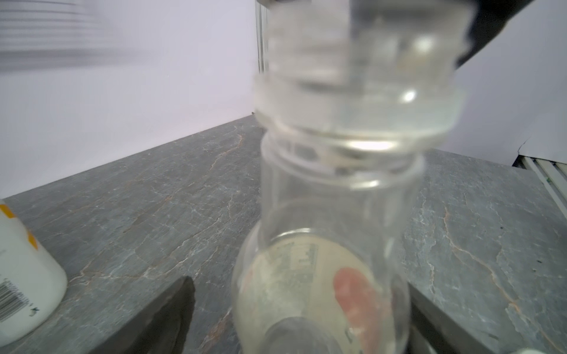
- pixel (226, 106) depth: 25.4 in.
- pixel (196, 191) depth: 12.8 in.
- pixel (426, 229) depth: 10.2 in.
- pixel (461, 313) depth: 7.0 in.
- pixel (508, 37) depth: 15.0 in.
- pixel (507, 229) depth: 10.3 in.
